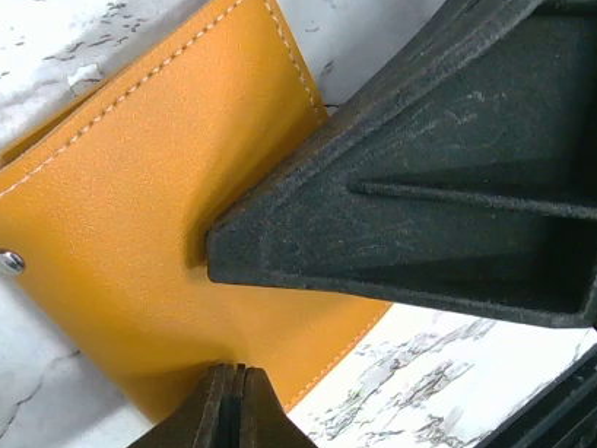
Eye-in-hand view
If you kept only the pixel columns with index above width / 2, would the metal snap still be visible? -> no
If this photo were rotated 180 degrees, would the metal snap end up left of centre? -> no
